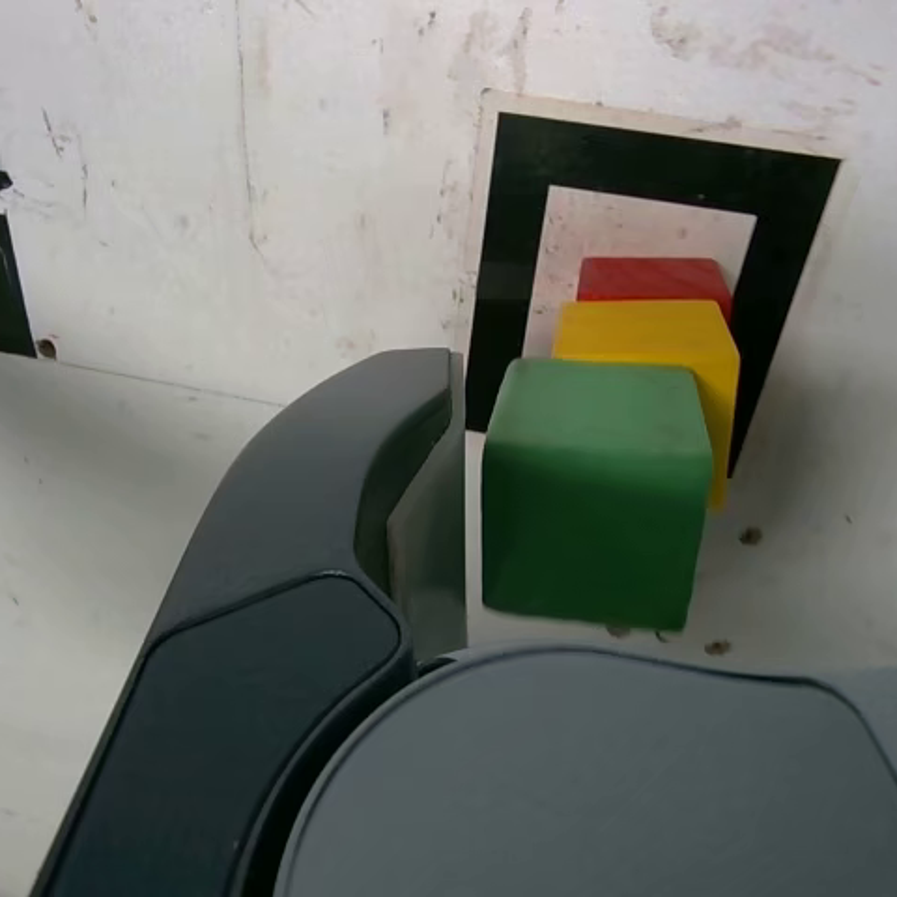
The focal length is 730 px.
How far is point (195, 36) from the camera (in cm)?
21.7
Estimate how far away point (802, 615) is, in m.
0.278
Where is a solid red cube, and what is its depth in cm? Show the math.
Pixel: (606, 279)
Endpoints: (582, 270), (728, 291)
Span in pixels = sqrt((728 - 582)^2 + (291 - 270)^2) = 148 px
Physical span: about 4.1 cm
Distance from the camera = focal length * physical span / span in pixels = 730 * 4.1 / 148 = 20.2 cm
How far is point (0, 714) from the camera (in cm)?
42.3
